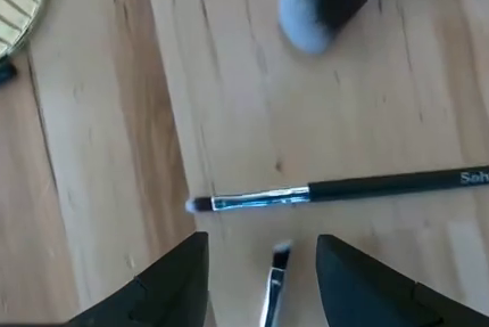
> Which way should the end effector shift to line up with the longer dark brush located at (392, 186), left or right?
right
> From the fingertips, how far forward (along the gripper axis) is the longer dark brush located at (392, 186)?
0.3 inches
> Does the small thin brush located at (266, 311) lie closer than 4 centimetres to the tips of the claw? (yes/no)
yes
